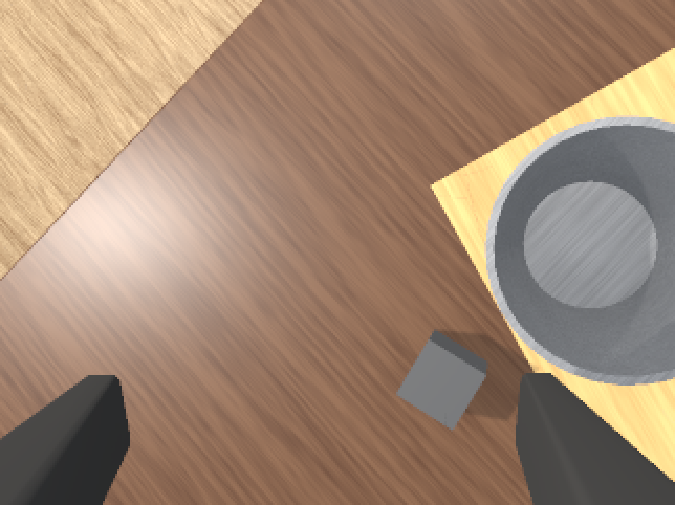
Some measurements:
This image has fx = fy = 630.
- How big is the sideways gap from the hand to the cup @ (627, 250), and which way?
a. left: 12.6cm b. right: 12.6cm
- b
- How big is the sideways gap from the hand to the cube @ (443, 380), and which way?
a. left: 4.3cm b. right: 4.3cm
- b
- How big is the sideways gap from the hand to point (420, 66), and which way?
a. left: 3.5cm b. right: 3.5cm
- b
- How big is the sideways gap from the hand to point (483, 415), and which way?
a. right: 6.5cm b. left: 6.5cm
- a
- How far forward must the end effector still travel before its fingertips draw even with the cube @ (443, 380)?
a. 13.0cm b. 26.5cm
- a
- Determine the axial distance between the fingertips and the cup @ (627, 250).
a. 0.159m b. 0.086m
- a
